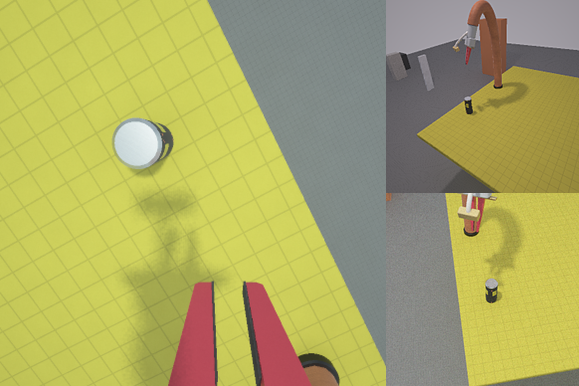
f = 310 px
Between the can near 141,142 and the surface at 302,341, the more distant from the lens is the surface at 302,341.
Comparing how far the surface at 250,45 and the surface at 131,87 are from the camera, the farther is the surface at 250,45.
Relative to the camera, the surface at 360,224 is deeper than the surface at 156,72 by 68 centimetres.
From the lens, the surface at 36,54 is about 45 centimetres away.
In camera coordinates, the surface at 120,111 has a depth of 46 centimetres.
